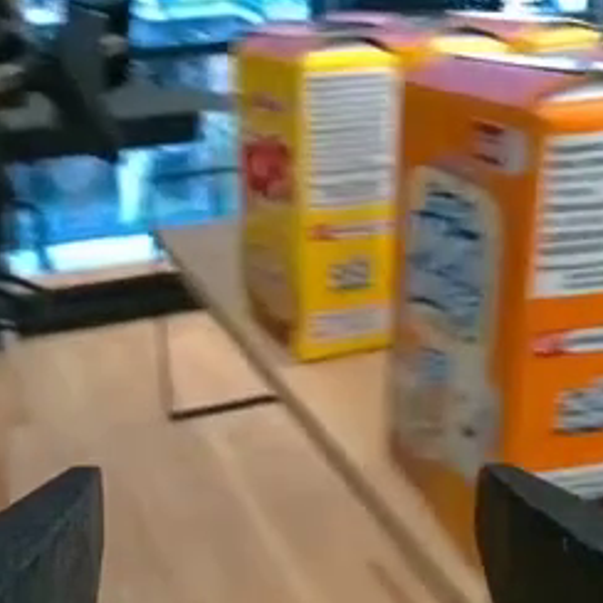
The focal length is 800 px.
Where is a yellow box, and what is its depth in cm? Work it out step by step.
Location: (315, 70)
Edge pixels: (296, 354), (329, 22)
Span in the image = √((329 - 296)² + (354 - 22)²) = 334 px
Actual span ≈ 13.0 cm
Distance from the camera = focal length · actual span / span in the image = 800 · 13.0 / 334 = 31.1 cm
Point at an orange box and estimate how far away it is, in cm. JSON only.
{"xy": [549, 139], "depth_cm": 16.3}
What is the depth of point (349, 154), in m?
0.303
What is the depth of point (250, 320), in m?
0.384
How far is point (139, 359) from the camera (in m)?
0.699
